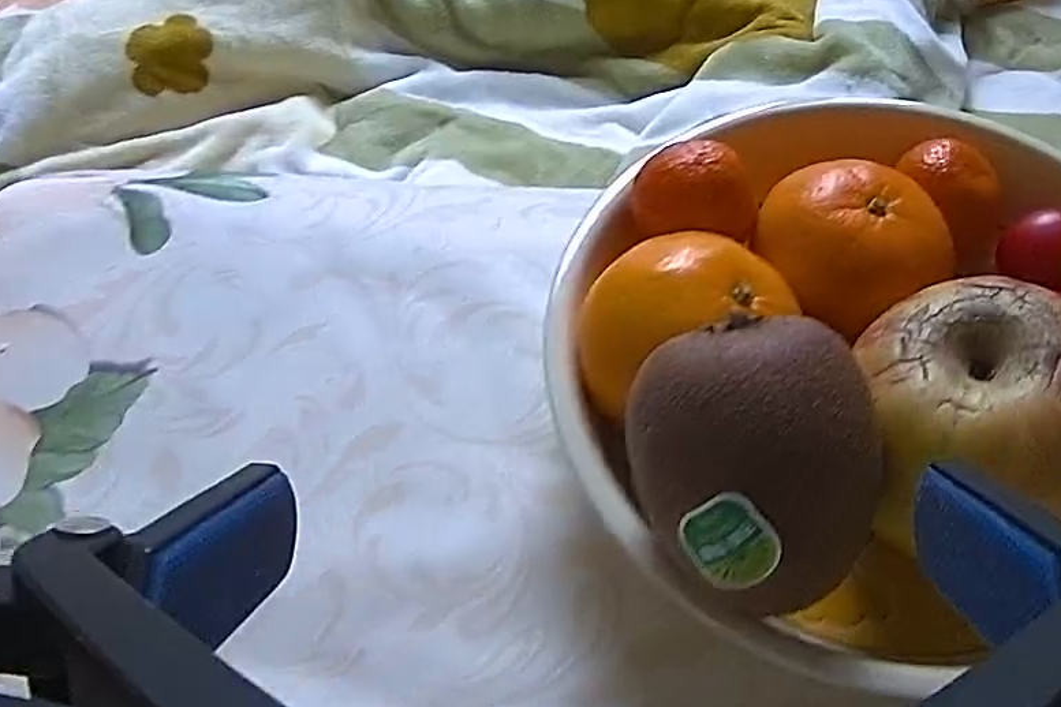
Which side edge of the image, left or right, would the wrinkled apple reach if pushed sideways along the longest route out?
Left

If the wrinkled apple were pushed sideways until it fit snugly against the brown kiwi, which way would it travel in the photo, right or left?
Left

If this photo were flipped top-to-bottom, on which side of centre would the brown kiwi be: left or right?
Right

